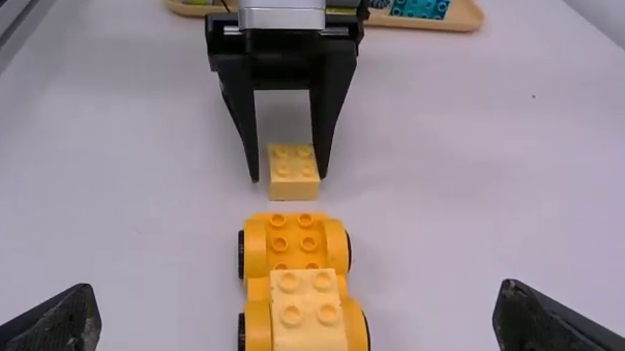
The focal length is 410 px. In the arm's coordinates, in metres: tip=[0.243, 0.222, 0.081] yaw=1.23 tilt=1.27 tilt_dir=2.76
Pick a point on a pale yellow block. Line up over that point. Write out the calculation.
Pale yellow block: pixel (310, 348)
Going straight down, the gripper lands: below the picture
Gap right in the picture ≈ 0.016 m
Gap up in the picture ≈ 0.024 m
Picture right, in the arm's axes = (cos(yaw), sin(yaw)) = (cos(1.23), sin(1.23)) = (0.334, 0.942)
Picture up, in the arm's axes = (-sin(yaw), cos(yaw)) = (-0.942, 0.334)
Move = gap right × picture right + gap up × picture up = 0.016 × (0.334, 0.942) + 0.024 × (-0.942, 0.334) = (-0.017, 0.023) m
New position = tip + move = (0.243, 0.222) + (-0.017, 0.023) = (0.226, 0.245) m
Length of the move = √((-0.017)² + 0.023²) = 0.029 m
Lined up before the move (within 0.02 m)? 0.029 ≥ 0.02, so no
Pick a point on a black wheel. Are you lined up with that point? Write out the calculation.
Black wheel: pixel (242, 316)
Going straight down, the gripper lands: below the picture
Gap right in the picture ≈ -0.015 m
Gap up in the picture ≈ 0.041 m
Picture right, in the arm's axes = (cos(yaw), sin(yaw)) = (cos(1.23), sin(1.23)) = (0.334, 0.942)
Picture up, in the arm's axes = (-sin(yaw), cos(yaw)) = (-0.942, 0.334)
Move = gap right × picture right + gap up × picture up = -0.015 × (0.334, 0.942) + 0.041 × (-0.942, 0.334) = (-0.044, 0.000) m
New position = tip + move = (0.243, 0.222) + (-0.044, 0.000) = (0.199, 0.222) m
Length of the move = √((-0.044)² + 0.000²) = 0.044 m
Lined up (within 0.02 m)? 0.044 ≥ 0.02, so no
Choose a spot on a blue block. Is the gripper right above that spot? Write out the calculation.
Blue block: pixel (414, 1)
Going straight down, the gripper lands: below the picture
Gap right in the picture ≈ 0.145 m
Gap up in the picture ≈ 0.410 m
Picture right, in the arm's axes = (cos(yaw), sin(yaw)) = (cos(1.23), sin(1.23)) = (0.334, 0.942)
Picture up, in the arm's axes = (-sin(yaw), cos(yaw)) = (-0.942, 0.334)
Move = gap right × picture right + gap up × picture up = 0.145 × (0.334, 0.942) + 0.410 × (-0.942, 0.334) = (-0.338, 0.274) m
New position = tip + move = (0.243, 0.222) + (-0.338, 0.274) = (-0.095, 0.496) m
Length of the move = √((-0.338)² + 0.274²) = 0.435 m
Lined up (within 0.02 m)? 0.435 ≥ 0.02, so no
